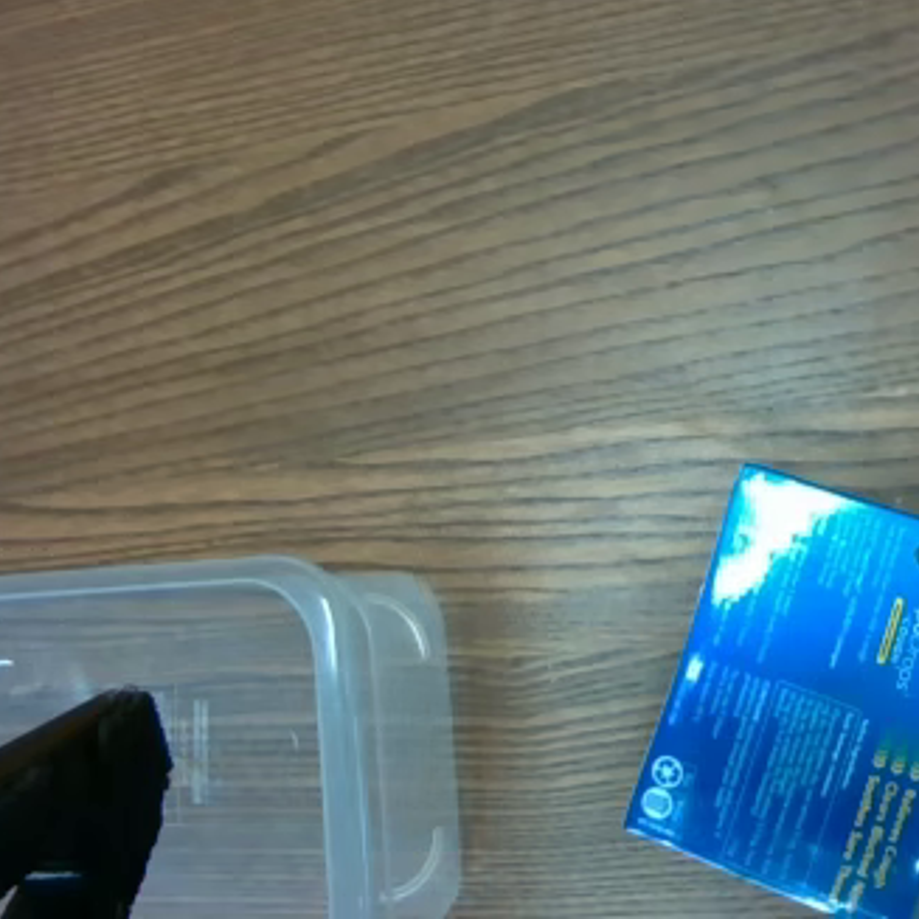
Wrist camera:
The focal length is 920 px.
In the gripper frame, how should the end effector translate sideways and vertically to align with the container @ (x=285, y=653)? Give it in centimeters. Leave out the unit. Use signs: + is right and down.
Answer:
(-10.6, 13.9)
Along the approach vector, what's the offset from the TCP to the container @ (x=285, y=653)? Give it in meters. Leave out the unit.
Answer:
0.182
